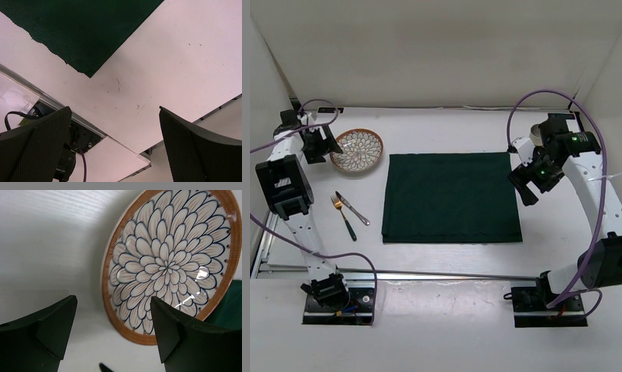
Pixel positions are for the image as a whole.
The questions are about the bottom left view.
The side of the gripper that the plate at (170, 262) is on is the right.
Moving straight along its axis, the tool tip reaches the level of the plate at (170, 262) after 7 centimeters.
